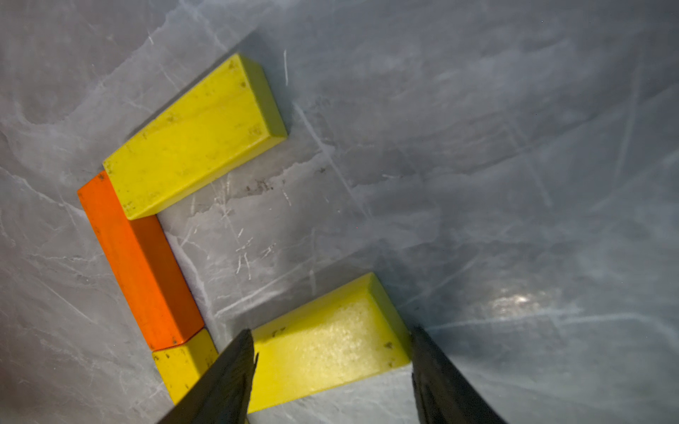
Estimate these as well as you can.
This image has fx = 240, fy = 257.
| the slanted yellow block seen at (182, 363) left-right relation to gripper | left |
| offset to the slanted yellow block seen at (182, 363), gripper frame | 3.1 inches left, then 1.4 inches down, then 0.5 inches forward |
